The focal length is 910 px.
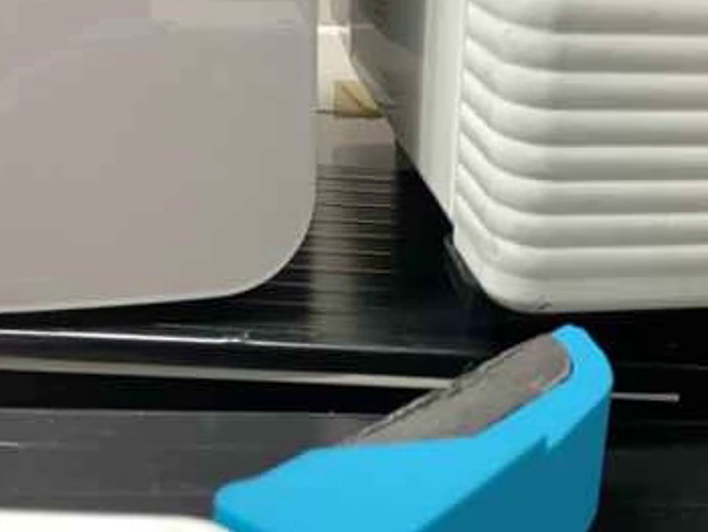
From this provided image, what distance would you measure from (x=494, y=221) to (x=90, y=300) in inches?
5.31

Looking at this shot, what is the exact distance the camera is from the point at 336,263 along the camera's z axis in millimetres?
358

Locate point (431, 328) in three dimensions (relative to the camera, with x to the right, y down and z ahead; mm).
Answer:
(27, 22, 312)

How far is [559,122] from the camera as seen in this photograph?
0.740 ft

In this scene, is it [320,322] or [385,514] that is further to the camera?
[320,322]

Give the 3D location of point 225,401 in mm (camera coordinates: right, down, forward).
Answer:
(-42, 45, 311)

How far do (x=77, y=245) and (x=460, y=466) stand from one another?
218mm

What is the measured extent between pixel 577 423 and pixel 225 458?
169mm

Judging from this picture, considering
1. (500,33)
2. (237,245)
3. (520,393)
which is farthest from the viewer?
(237,245)

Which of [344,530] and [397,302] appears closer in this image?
[344,530]

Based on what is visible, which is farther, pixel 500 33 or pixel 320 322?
pixel 320 322

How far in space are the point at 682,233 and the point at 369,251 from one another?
0.151m

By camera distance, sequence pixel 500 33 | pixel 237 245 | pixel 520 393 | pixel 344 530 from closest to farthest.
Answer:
pixel 344 530 < pixel 520 393 < pixel 500 33 < pixel 237 245

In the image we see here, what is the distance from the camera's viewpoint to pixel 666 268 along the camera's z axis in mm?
247

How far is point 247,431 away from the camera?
0.906ft

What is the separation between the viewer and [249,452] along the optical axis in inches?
10.52

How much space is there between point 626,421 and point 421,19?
0.151 metres

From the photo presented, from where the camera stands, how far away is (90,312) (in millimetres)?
305

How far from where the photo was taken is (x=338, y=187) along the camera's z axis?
0.436m

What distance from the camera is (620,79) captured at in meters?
0.221

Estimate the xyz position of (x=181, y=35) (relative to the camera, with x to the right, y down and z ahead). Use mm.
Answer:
(-48, -65, 263)

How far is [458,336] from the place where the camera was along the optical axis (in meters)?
0.307

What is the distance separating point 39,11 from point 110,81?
0.025m
